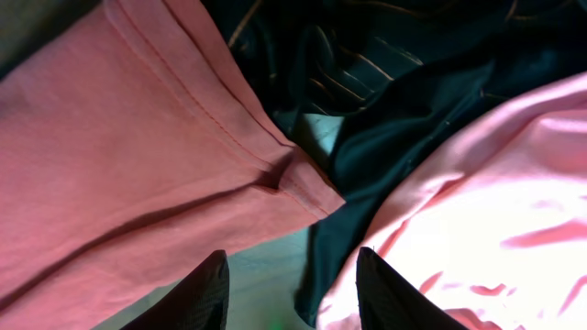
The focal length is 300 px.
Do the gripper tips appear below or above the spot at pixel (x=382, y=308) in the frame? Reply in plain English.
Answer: In the frame, the gripper tips are above the spot at pixel (x=382, y=308).
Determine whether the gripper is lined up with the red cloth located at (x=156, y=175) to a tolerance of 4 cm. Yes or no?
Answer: No.
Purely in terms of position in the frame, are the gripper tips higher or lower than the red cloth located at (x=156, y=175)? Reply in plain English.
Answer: The gripper tips are lower in the frame.
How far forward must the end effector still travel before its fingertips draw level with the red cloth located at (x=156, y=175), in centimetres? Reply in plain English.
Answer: The forward distance from the fingertips along the gripper's pointing direction to the red cloth located at (x=156, y=175) is 6.5 cm.
